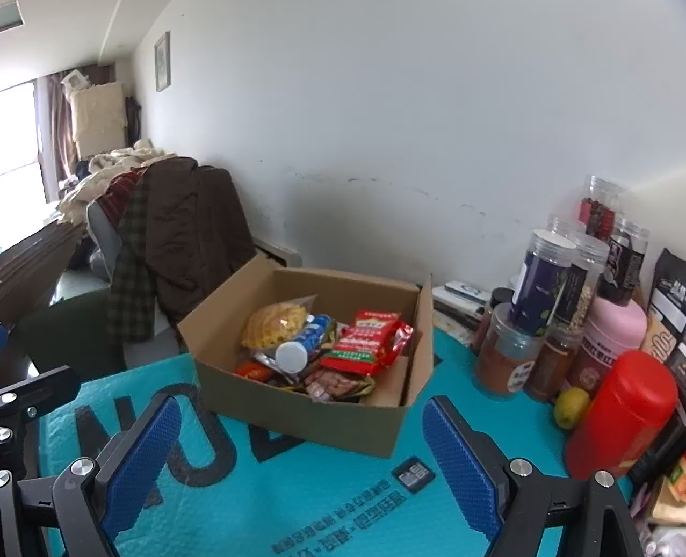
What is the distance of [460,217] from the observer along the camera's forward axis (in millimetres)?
606

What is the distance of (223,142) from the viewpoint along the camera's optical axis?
1.217 metres

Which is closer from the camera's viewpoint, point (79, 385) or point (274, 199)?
point (79, 385)

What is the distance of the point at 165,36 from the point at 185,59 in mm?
402

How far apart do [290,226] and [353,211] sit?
295 mm

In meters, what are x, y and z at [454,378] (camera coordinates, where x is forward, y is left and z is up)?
(0.441, -0.163, -0.139)

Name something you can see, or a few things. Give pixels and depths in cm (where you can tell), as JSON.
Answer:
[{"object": "red bottle", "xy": [625, 415]}, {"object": "lemon", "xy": [571, 404], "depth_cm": 33.4}, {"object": "jars", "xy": [550, 299], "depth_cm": 32.3}]

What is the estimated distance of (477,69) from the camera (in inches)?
18.57

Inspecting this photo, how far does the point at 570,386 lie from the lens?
372 millimetres

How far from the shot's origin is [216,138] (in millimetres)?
1249

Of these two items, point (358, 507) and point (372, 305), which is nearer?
point (358, 507)

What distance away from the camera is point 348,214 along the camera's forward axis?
83.1 centimetres

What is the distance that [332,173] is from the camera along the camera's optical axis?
2.718 feet

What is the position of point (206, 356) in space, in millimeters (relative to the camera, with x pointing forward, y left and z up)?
(352, 157, -89)

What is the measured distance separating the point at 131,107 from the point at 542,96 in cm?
300.4

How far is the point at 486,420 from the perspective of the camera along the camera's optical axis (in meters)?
0.369

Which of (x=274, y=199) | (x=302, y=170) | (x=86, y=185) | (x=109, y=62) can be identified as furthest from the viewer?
(x=109, y=62)

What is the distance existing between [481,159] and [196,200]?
2.396ft
